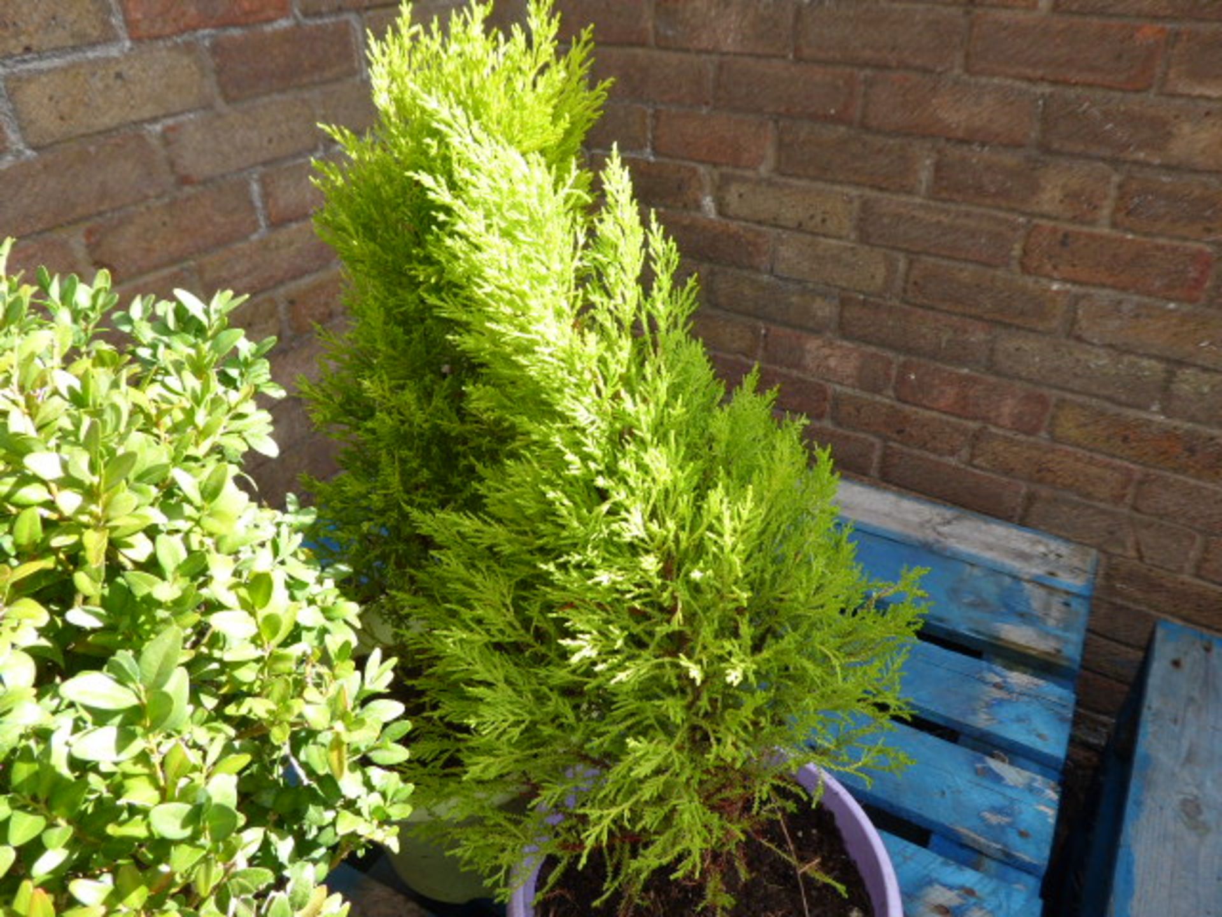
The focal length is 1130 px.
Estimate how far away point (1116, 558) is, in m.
1.275
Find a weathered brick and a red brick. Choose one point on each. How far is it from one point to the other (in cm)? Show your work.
Weathered brick: pixel (109, 92), depth ~ 104.2 cm
Red brick: pixel (1066, 50), depth ~ 109.0 cm
Gap across the image ~ 90.0 cm
Depth gap = 109.0 - 104.2 = 4.8 cm
Distance = sqrt(gap across the image**2 + depth gap**2) = sqrt(90.0**2 + 4.8**2) = 90.1 cm
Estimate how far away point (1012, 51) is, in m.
1.117
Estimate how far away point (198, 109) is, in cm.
111.1
